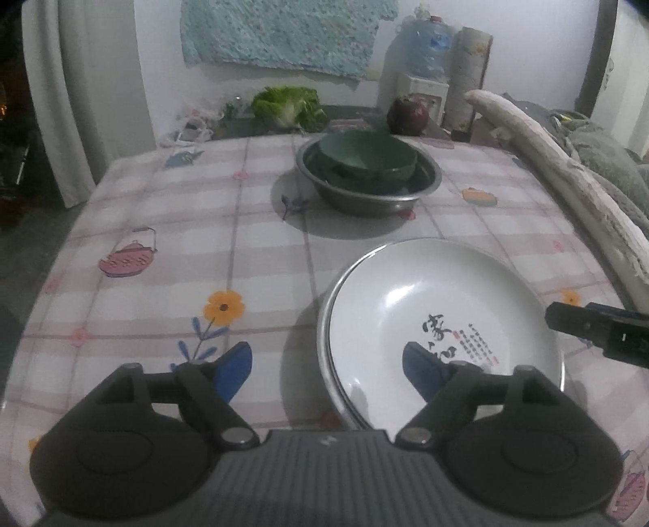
point (80, 261) camera range	10.5 inches.
point (401, 215) camera range	13.2 inches.
point (160, 45) camera range	44.7 inches.
point (143, 82) camera range	43.1 inches.
point (188, 304) camera range	9.5 inches.
point (445, 34) camera range	49.9 inches.
point (80, 261) to point (401, 215) dist	15.1 inches.
